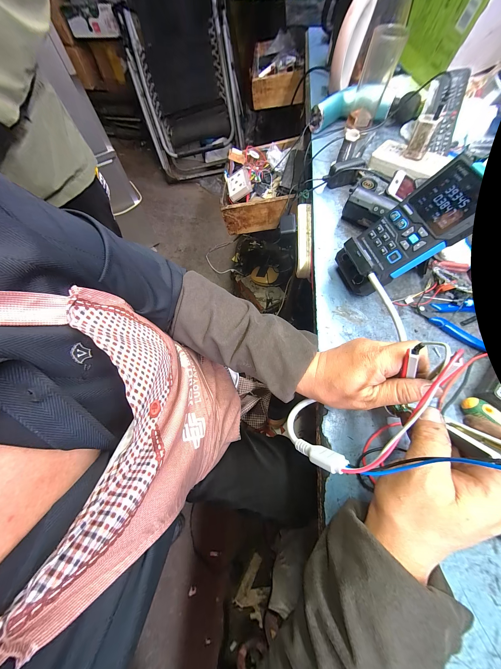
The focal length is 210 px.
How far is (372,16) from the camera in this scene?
46.3 cm

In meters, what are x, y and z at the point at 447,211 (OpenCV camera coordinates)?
(0.245, -0.152, 0.264)

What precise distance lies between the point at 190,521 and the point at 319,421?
0.935 meters

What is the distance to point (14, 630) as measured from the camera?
0.361 ft

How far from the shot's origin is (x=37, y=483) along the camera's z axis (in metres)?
0.135

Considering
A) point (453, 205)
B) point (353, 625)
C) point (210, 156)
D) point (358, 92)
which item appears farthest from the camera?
point (210, 156)

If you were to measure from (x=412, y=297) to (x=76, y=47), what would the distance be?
2391 millimetres

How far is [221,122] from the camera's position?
145.7 cm

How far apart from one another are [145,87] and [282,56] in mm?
938

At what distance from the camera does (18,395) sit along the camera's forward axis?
0.127m

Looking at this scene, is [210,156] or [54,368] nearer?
[54,368]

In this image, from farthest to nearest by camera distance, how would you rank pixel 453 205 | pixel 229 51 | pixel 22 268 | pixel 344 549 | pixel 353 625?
pixel 229 51, pixel 453 205, pixel 344 549, pixel 353 625, pixel 22 268

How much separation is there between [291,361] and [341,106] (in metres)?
0.676

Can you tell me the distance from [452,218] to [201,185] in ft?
6.066

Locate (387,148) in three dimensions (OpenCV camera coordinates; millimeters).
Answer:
(298, -405, 463)

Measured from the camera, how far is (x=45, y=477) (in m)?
0.140

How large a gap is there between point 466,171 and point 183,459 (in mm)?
478

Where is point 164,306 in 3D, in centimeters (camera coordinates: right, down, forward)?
(-10.6, -3.4, 26.0)

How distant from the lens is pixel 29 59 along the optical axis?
0.304m

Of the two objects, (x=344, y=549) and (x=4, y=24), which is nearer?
(x=344, y=549)

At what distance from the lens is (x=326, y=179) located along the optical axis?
0.445m

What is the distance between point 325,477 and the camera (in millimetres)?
262
